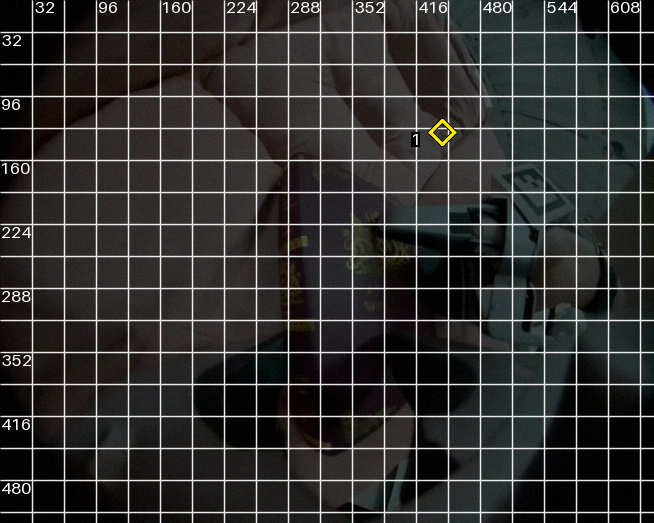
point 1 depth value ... 21.4 centimetres
